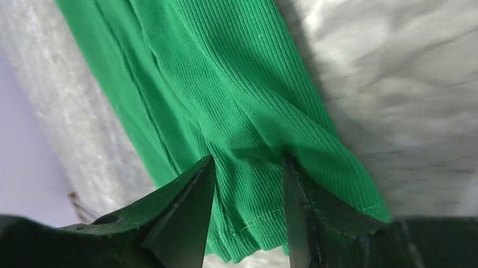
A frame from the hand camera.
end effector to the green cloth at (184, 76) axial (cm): 4.0
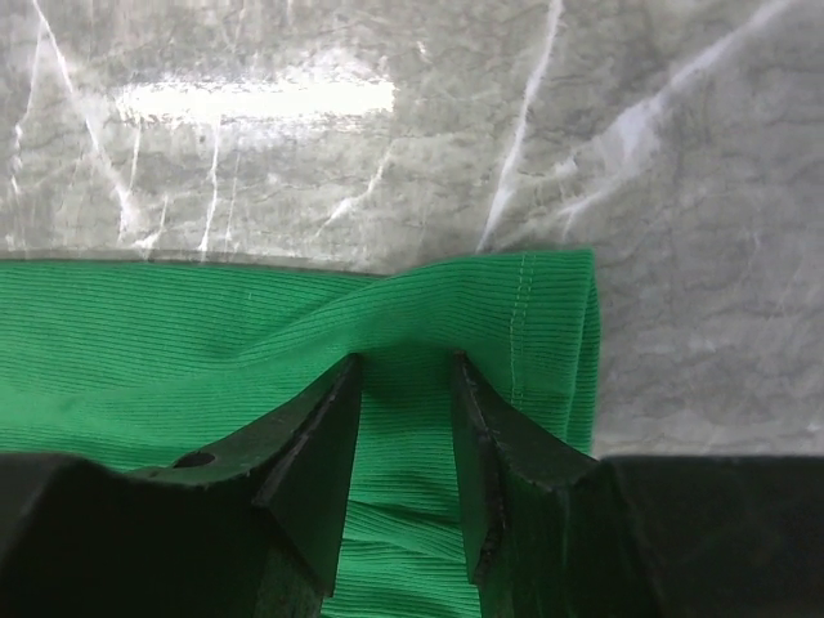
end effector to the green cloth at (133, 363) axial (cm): 0.8
